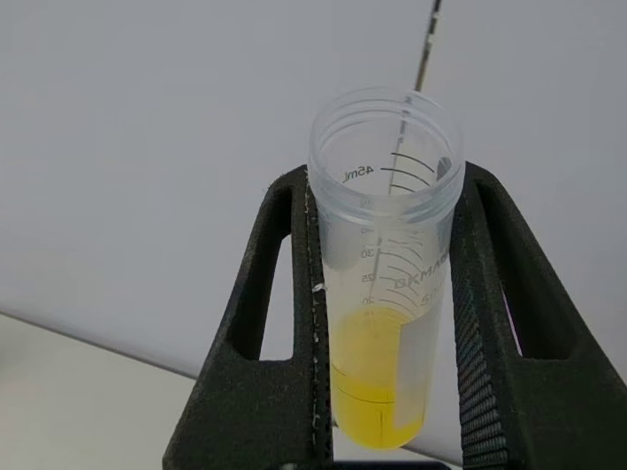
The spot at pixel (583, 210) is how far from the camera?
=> 370 millimeters
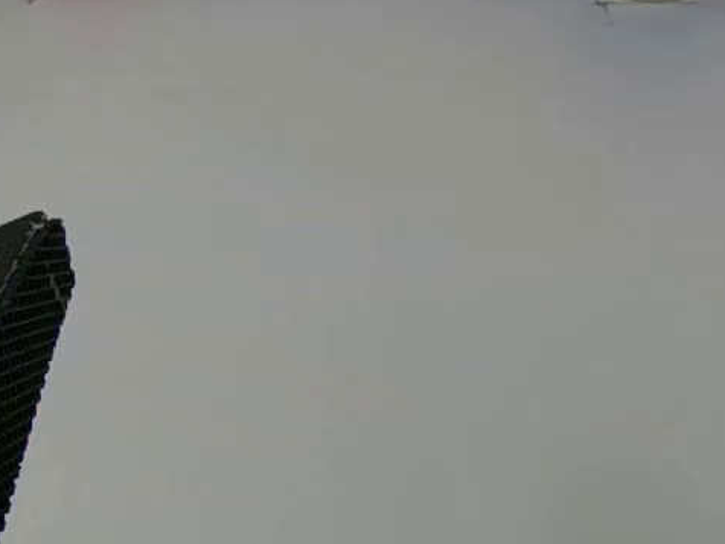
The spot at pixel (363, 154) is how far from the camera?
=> 399 millimeters
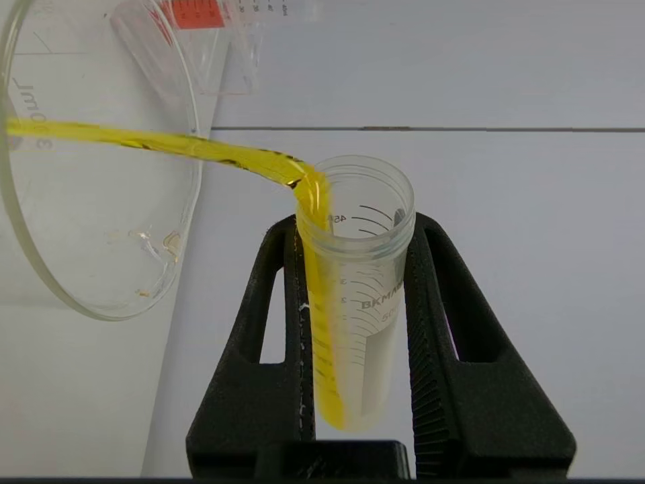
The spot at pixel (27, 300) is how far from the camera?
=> 204 millimeters
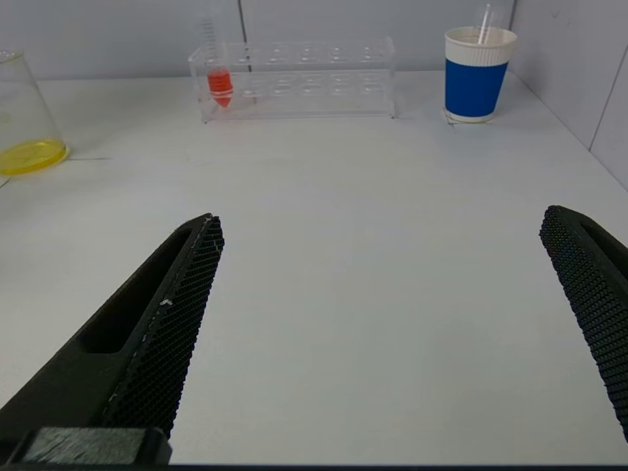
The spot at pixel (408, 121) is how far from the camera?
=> 507 millimeters
